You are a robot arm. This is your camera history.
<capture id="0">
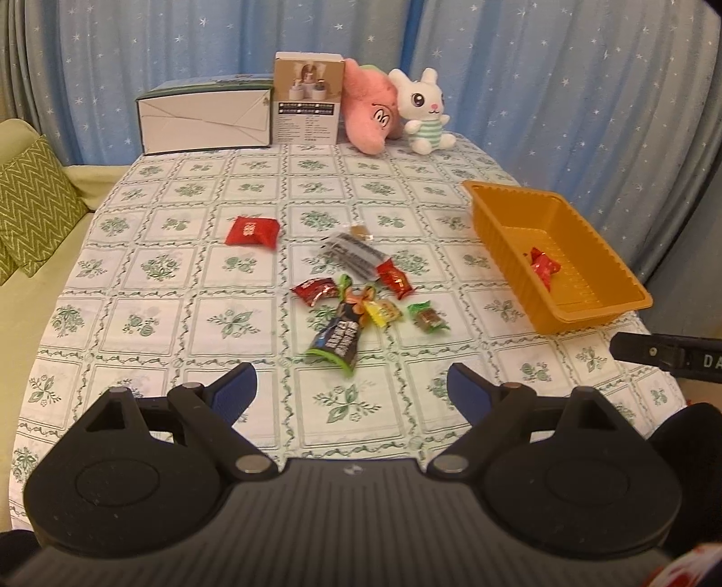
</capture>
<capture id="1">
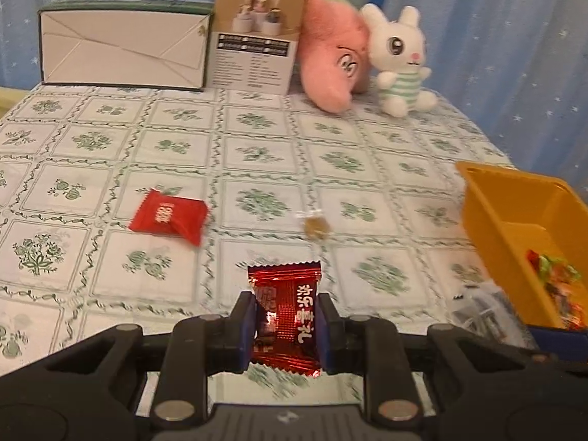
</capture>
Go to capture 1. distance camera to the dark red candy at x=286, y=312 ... 15.0 cm.
